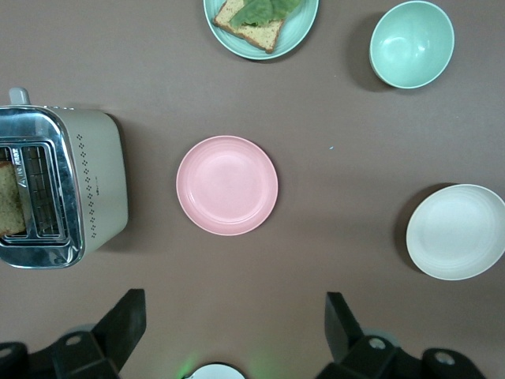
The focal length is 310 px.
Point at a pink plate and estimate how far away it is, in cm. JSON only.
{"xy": [227, 185], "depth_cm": 61.6}
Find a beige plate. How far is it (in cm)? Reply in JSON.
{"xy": [458, 231], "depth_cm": 59.6}
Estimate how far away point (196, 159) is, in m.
0.603
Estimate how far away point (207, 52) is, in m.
0.565
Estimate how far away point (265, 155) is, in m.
0.583
